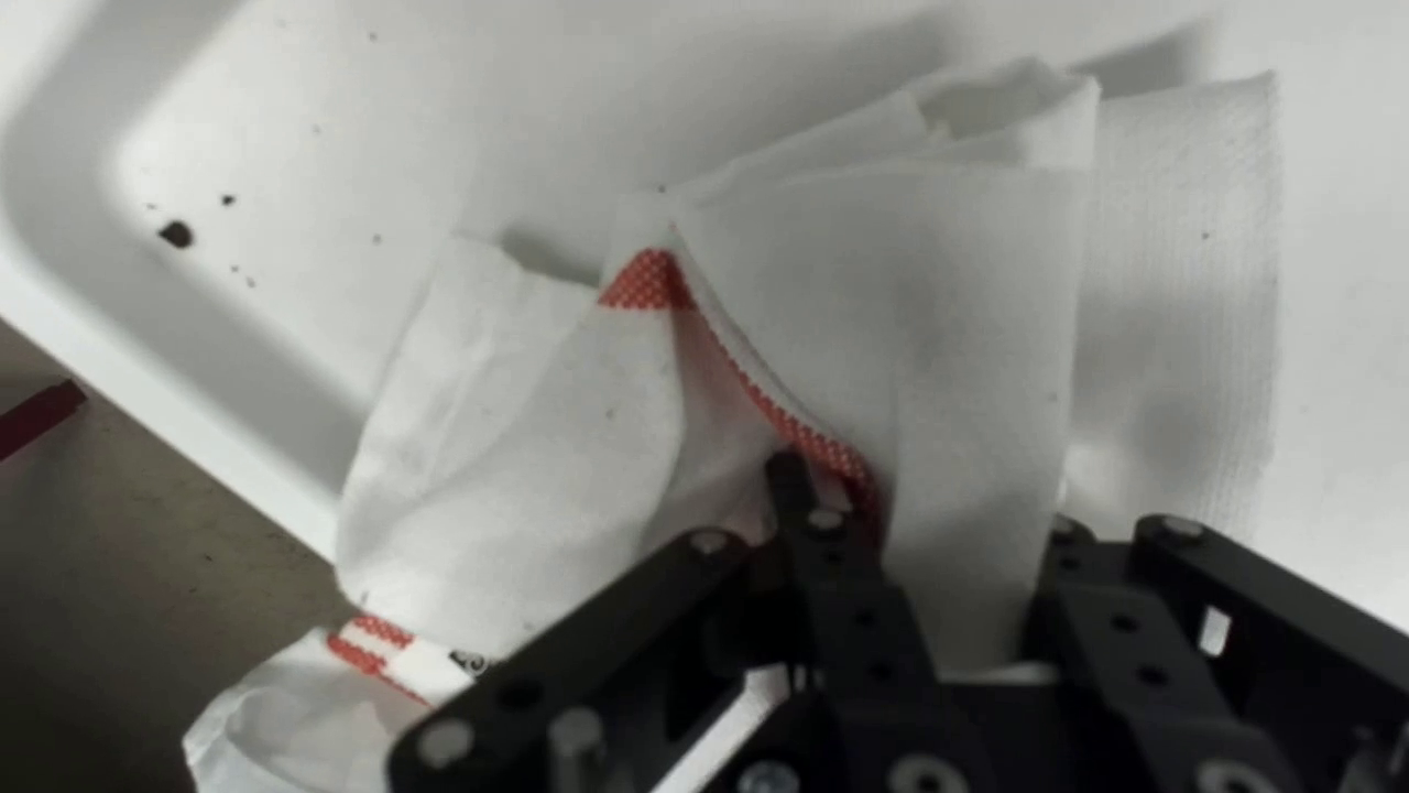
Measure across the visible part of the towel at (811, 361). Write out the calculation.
Physical span ≈ 16.7 cm
Edge pixels: (398, 352), (1272, 373)
Span in the image = √((1272 - 398)² + (373 - 352)²) = 874 px
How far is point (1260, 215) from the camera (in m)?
0.14
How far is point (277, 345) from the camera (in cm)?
16.8
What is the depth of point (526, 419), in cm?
15.6
